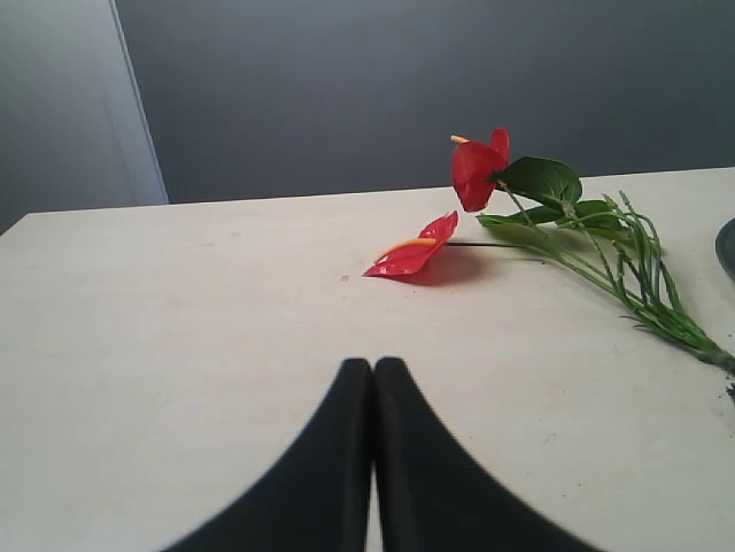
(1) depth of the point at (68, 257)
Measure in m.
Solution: 0.62
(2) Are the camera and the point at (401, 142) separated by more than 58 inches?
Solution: No.
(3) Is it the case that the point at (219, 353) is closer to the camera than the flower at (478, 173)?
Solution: Yes.
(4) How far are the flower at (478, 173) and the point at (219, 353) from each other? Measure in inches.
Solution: 12
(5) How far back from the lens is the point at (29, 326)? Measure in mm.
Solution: 505
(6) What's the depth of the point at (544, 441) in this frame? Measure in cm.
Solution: 35
